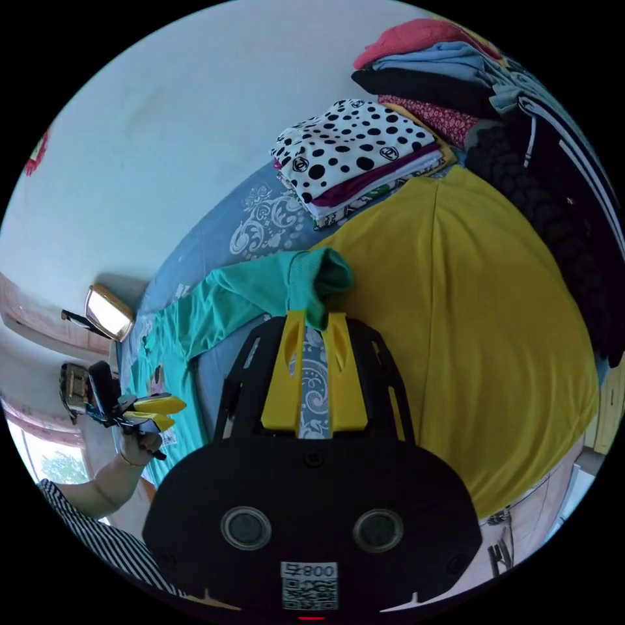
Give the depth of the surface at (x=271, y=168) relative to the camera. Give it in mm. 533 mm.
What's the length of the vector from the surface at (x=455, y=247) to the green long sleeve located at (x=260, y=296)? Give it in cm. 31 cm.
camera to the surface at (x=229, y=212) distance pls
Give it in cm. 55 cm.
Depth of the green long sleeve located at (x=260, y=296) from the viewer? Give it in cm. 33 cm.
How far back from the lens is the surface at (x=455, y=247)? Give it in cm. 16 cm.
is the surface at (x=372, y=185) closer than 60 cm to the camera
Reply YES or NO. YES.
